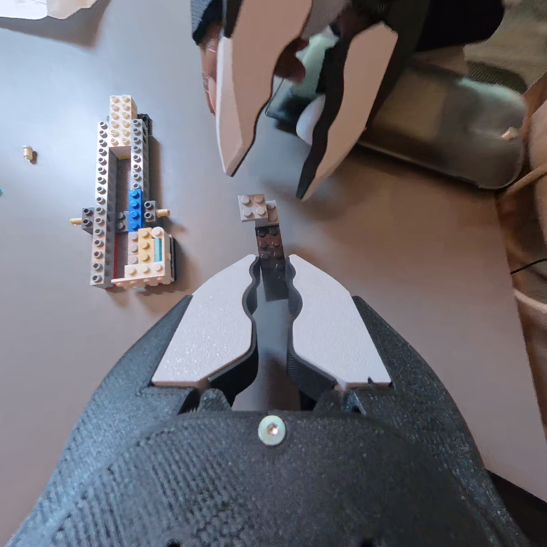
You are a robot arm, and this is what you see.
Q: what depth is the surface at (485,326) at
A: roughly 16 centimeters
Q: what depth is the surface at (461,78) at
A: roughly 20 centimeters
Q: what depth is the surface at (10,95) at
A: roughly 19 centimeters
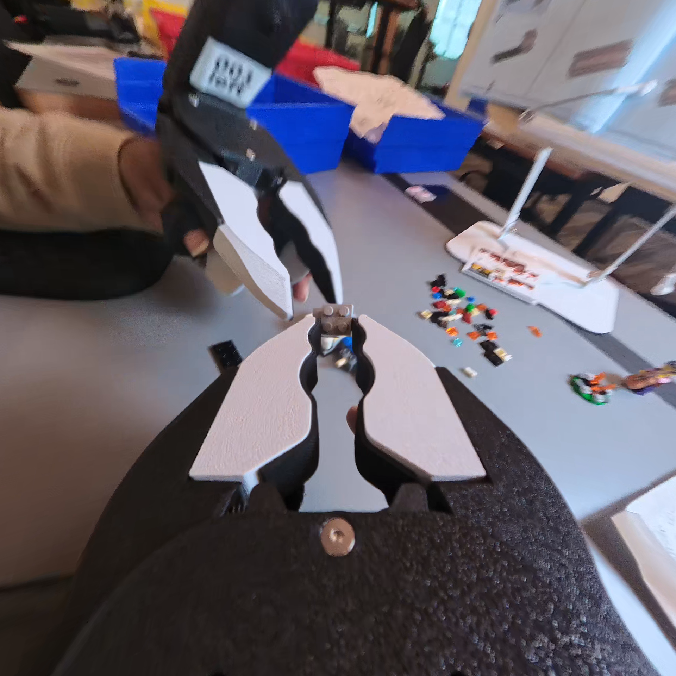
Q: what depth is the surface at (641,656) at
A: roughly 4 centimeters
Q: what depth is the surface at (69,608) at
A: roughly 4 centimeters
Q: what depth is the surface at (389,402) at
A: roughly 8 centimeters
